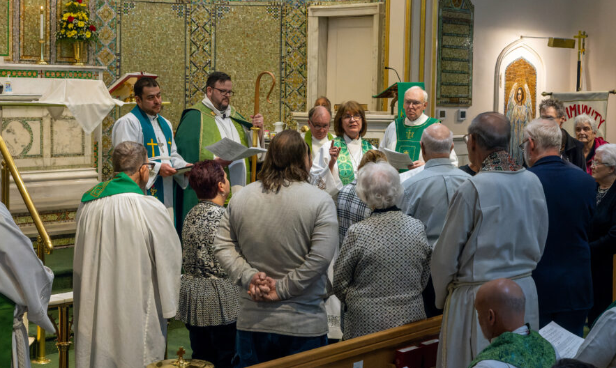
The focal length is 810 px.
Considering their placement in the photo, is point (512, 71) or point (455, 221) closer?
point (455, 221)

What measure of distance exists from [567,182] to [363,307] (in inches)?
52.3

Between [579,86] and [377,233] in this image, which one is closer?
[377,233]

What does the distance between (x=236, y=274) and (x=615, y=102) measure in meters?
9.32

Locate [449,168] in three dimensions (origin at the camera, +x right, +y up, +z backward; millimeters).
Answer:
(740, 82, -4177)

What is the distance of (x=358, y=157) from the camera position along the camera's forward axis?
6.43 meters

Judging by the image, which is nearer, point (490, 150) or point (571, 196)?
point (490, 150)

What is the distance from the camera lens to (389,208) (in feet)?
12.1

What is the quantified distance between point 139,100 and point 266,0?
5998 mm

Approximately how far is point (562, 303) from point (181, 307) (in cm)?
208

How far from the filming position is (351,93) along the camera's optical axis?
11773 millimetres

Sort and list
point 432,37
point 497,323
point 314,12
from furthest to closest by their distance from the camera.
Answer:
point 314,12 → point 432,37 → point 497,323

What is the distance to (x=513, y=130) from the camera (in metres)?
11.1

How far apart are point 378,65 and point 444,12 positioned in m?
1.58

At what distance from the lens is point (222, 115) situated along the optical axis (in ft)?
22.8

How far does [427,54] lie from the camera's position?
993 cm

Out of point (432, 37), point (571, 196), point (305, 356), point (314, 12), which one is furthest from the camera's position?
point (314, 12)

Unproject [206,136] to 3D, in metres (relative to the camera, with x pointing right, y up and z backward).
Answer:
(-0.86, 0.41, -6.91)

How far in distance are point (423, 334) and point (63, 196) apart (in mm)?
5667

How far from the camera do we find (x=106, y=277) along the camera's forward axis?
416cm

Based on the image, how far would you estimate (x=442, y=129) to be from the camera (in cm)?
420

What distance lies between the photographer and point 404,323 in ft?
12.0

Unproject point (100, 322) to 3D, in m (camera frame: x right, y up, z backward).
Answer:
(-1.07, -0.71, -4.20)
